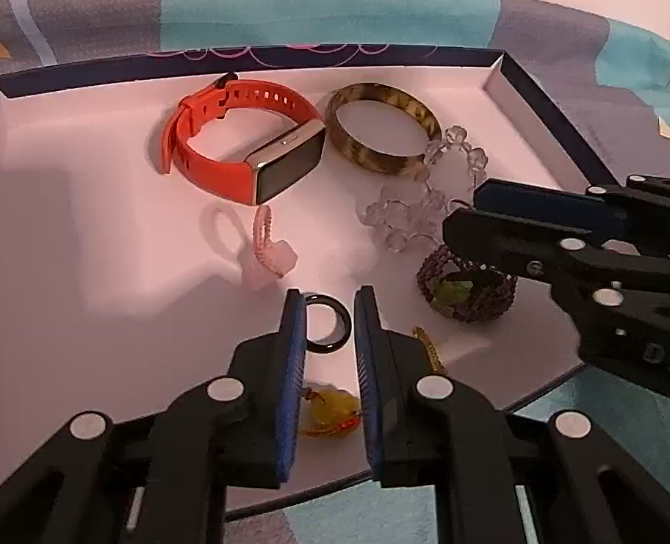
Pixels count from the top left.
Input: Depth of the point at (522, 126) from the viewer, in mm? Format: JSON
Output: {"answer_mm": 255}
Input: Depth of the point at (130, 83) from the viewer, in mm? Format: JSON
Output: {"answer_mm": 182}
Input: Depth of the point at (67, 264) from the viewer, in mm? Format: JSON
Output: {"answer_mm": 148}
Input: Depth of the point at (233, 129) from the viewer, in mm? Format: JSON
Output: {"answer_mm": 203}
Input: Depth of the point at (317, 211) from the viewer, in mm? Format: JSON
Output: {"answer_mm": 189}
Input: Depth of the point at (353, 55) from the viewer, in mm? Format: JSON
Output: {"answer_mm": 218}
